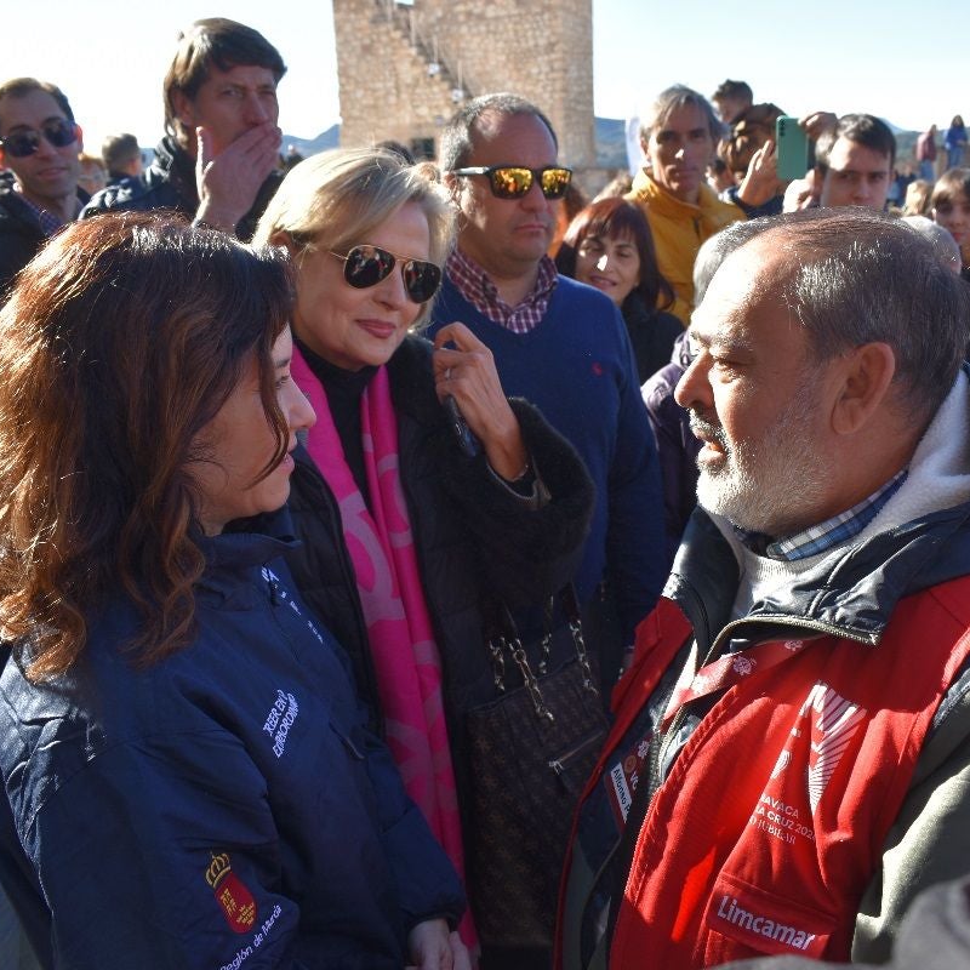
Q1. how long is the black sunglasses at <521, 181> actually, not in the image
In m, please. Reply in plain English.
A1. I'd say 0.17 m.

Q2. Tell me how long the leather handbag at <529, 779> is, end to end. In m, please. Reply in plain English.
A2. It's 0.40 m long.

